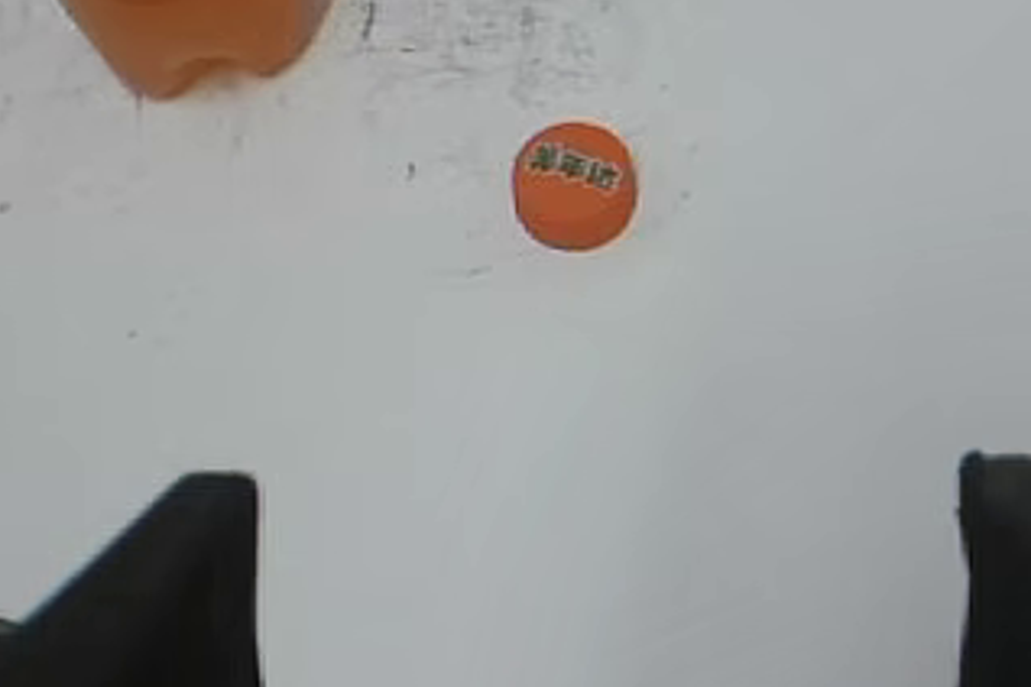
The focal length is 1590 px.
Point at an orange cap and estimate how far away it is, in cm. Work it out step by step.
Pixel: (572, 179)
Opposite edges: (513, 187), (637, 187)
Size in pixels = 637 − 513 = 124 px
Physical size ≈ 2.8 cm
Depth = focal length × physical size ÷ size in pixels = 1590 × 2.8 ÷ 124 = 35.9 cm
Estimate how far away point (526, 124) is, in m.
0.385
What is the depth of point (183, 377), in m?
0.352
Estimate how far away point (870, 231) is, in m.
0.368
